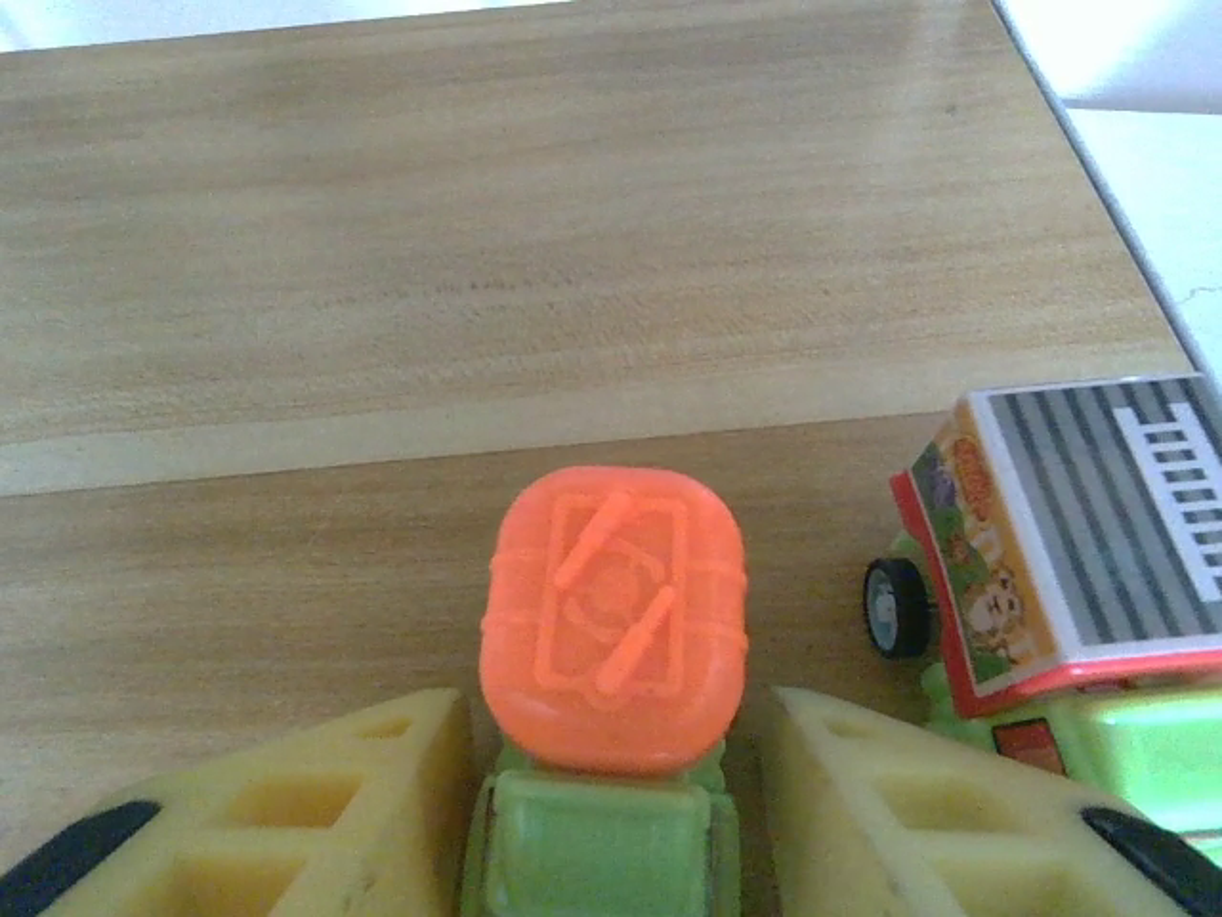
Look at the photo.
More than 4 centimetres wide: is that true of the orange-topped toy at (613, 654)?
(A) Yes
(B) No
(B) No
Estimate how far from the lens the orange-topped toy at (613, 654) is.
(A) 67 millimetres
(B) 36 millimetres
(A) 67 millimetres
